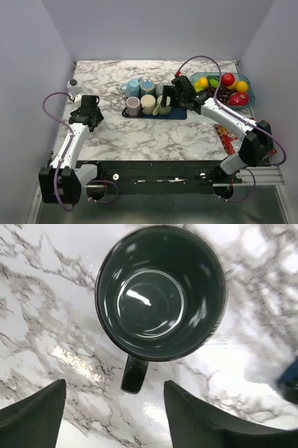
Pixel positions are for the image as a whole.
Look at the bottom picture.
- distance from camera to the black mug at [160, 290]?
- About 22.2 centimetres
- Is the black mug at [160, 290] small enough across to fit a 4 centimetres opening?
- No
